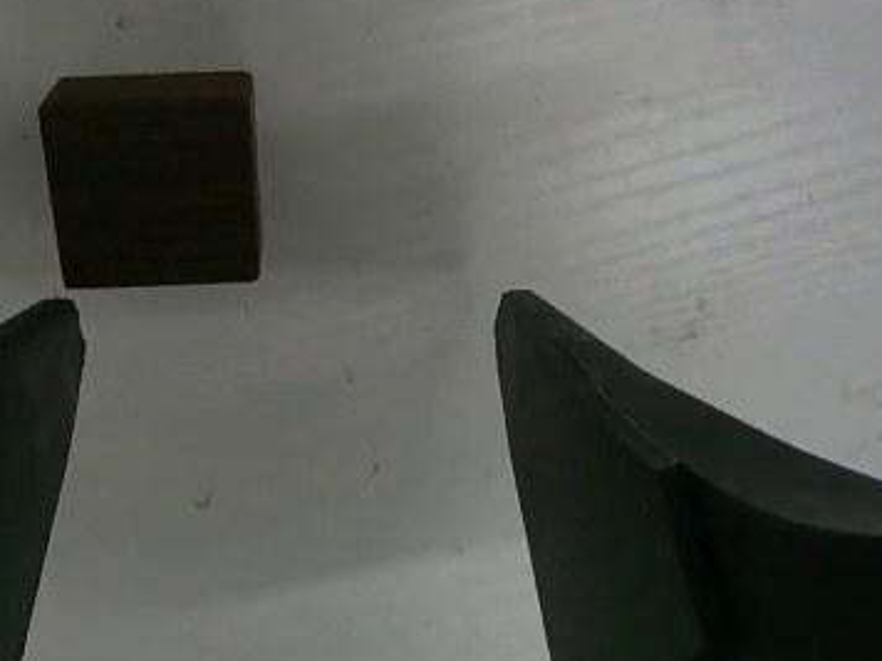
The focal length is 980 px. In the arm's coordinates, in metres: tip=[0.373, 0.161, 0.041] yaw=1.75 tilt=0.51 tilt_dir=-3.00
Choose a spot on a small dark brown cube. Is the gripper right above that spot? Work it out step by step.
Small dark brown cube: at (152, 181)
Spot straight below the gripper: (289, 271)
Offset right in the picture ~ -0.019 m
Offset up in the picture ~ 0.022 m
Picture right, in the arm's axes = (cos(yaw), sin(yaw)) = (cos(1.75), sin(1.75)) = (-0.178, 0.984)
Picture up, in the arm's axes = (-sin(yaw), cos(yaw)) = (-0.984, -0.178)
Move = offset right * picture right + offset up * picture up = -0.019 * (-0.178, 0.984) + 0.022 * (-0.984, -0.178) = (-0.018, -0.023) m
New position = tip + move = (0.373, 0.161) + (-0.018, -0.023) = (0.355, 0.138) m
Distance to move = sqrt((-0.018)**2 + (-0.023)**2) = 0.029 m
Lined up (within 0.02 m)? 0.029 >= 0.02, so no
